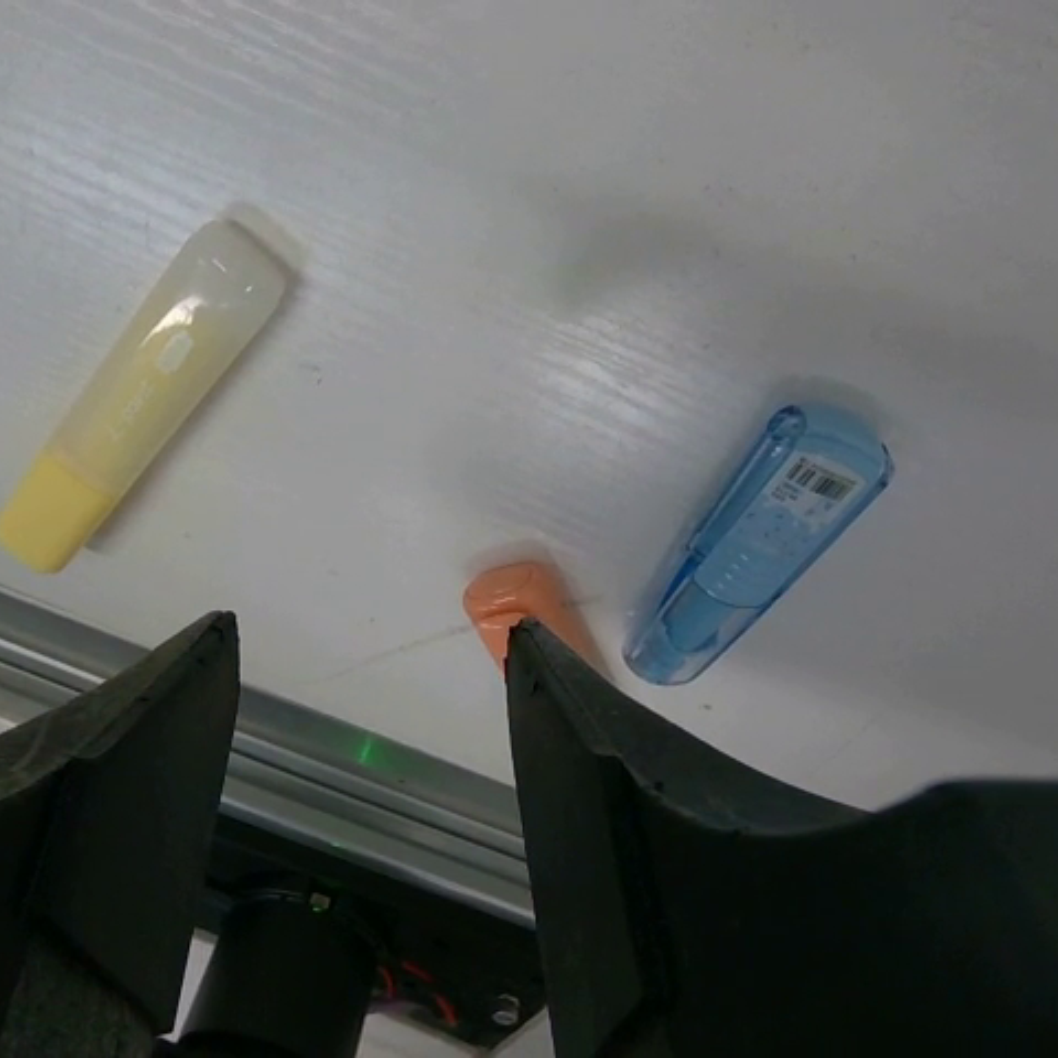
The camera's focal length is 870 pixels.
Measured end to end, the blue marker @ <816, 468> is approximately 8.4 centimeters.
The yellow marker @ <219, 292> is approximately 2.3 centimeters in width.
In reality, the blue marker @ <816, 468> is 2.5 centimeters wide.
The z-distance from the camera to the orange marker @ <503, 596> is 21.9 centimeters.
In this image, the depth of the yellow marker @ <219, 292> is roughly 19.0 centimeters.
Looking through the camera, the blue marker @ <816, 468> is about 17.9 centimeters away.
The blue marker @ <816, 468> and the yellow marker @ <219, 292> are 13.3 centimeters apart.
